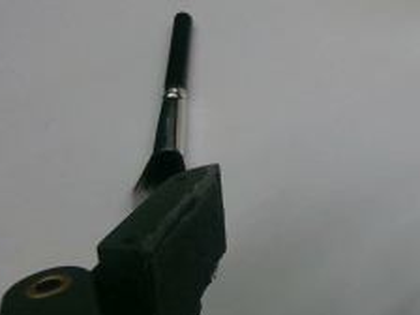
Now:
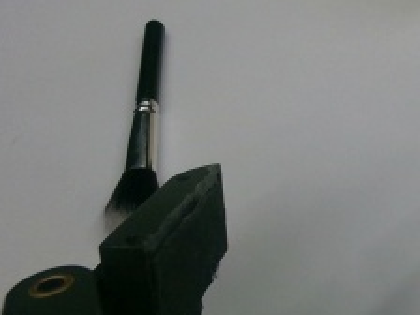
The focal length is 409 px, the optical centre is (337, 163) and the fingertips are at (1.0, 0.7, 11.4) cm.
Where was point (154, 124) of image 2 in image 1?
[182, 110]
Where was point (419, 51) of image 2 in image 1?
out of view
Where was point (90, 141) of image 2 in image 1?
[119, 126]
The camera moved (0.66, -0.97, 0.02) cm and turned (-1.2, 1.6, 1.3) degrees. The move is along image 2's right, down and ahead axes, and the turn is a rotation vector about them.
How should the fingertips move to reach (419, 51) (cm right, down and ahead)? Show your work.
Same point in image 1: out of view, so can't triangulate
Estimated depth: about 26.4 cm
Right of the camera = (x - centre x) * depth / focal length = (419 - 337) * 26.4 / 409 = 5.3 cm
Down from the camera = (y - centre y) * depth / focal length = (51 - 163) * 26.4 / 409 = -7.2 cm
From the fingertips = (right, down, depth) - fingertips = (5.3, -7.2, 26.4) - (1.0, 0.7, 11.4) = (4.3, -7.9, 15.0) cm
Is that point where the fingertips would close? no
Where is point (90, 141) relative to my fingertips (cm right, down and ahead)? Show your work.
Same point in image 1: (119, 126)
Lens distortion: small
Corrected for the turn = (119, 126) rotated by (1.2, -1.6, -1.3) degrees = (103, 122)
Parallax in y = 122 - 141 = -19 px
Pixels from centre = 122 - 163 = -41 px
Depth = (focal length * move down - pixels from centre * move ahead) / parallax = (409 * (-0.97) - (-41) * 0.02) / (-19) = (-396.73 - (-0.82)) / (-19) = -395.91 / (-19) = 20.8 cm
Right of the camera = (x - centre x) * depth / focal length = (90 - 337) * 20.8 / 409 = -12.6 cm
Down from the camera = (y - centre y) * depth / focal length = (141 - 163) * 20.8 / 409 = -1.1 cm
From the fingertips = (right, down, depth) - fingertips = (-12.6, -1.1, 20.8) - (1.0, 0.7, 11.4) = (-13.6, -1.8, 9.4) cm
Is that point where the fingertips would close? no
